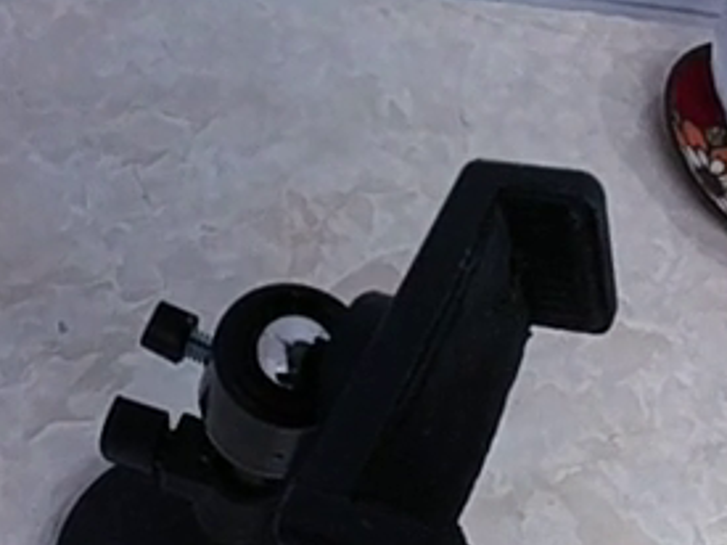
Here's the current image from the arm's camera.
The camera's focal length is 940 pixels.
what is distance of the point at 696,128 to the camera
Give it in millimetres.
492 mm
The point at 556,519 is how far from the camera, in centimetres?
37.2 cm
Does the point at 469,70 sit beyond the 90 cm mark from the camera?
no
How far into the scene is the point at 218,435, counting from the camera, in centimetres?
16.4 cm
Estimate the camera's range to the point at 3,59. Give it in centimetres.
42.7 cm
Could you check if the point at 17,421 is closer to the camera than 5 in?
no
